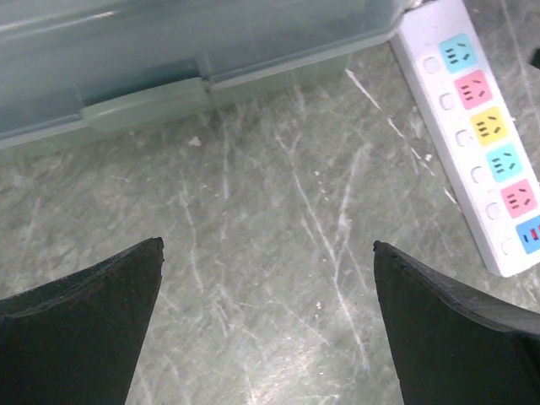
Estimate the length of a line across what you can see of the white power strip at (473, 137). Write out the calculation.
Real span ≈ 8.3 cm
Edges: (438, 152), (512, 121)
Apparent span = √((512 − 438)² + (152 − 121)²) = 80 px
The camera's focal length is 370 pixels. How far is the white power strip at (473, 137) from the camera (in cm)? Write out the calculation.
Distance = focal length × real span / apparent span = 370 × 8.3 / 80 = 38.4 cm
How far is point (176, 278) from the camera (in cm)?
39.2
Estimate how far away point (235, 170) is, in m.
0.396
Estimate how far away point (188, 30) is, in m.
0.215
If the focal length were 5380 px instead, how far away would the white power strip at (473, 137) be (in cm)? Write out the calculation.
Distance = focal length × real span / apparent span = 5380 × 8.3 / 80 = 558.2 cm
